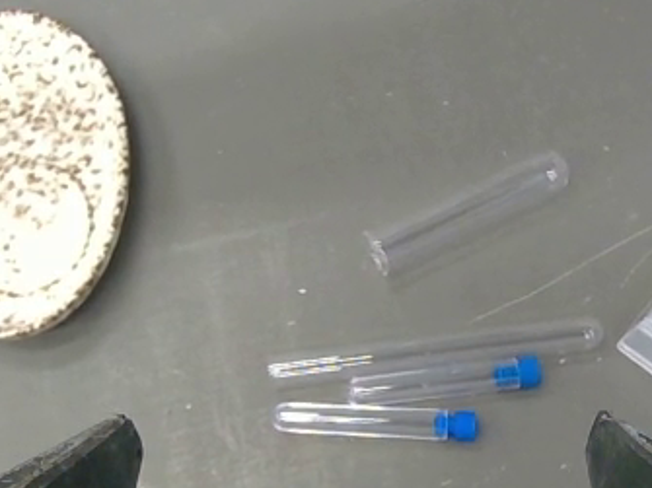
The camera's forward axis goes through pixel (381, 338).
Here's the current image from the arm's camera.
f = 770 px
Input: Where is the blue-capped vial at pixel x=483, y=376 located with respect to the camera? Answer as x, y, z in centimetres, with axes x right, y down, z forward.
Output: (4.6, 1.7, 34.1)
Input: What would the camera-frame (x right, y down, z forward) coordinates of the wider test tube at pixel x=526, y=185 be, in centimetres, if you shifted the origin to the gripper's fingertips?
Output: (7.3, -9.3, 21.4)
